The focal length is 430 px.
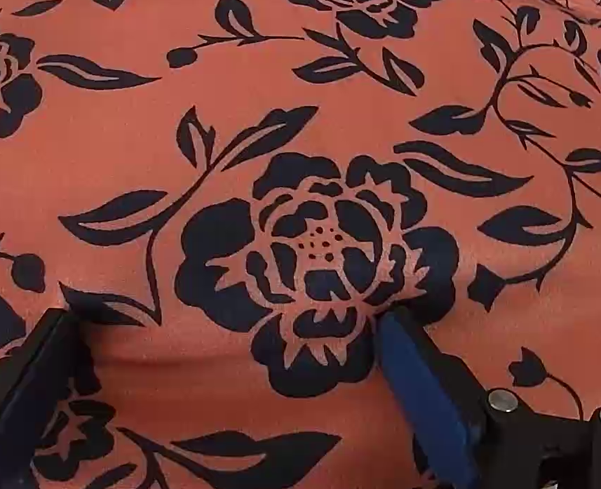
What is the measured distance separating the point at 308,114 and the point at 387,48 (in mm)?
50

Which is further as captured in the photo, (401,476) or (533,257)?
(533,257)

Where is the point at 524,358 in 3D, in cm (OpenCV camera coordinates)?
(6.5, 3.4, 11.0)

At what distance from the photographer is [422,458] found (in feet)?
0.33

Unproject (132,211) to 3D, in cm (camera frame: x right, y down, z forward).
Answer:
(-4.7, -0.9, 11.4)

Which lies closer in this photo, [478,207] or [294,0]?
[478,207]

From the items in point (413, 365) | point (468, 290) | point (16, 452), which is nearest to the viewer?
point (16, 452)

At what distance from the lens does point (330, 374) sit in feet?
0.35

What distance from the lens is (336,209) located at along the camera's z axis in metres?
0.12

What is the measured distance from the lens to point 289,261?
0.371 ft

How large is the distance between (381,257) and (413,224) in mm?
14

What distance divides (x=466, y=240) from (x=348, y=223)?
0.116 feet

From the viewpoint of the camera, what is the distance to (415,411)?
0.09 metres

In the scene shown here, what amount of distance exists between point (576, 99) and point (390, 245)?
12.1cm

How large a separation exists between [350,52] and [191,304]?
0.11m

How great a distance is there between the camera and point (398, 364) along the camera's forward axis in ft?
0.33

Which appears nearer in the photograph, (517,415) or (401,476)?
(517,415)

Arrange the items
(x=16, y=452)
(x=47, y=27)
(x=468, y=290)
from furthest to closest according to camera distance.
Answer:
(x=47, y=27), (x=468, y=290), (x=16, y=452)

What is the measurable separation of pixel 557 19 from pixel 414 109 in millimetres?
126

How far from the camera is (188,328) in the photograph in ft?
0.34

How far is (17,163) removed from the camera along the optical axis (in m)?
0.11

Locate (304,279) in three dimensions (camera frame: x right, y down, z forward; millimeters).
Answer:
(1, 9, 112)

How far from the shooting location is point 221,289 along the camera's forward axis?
4.27 inches
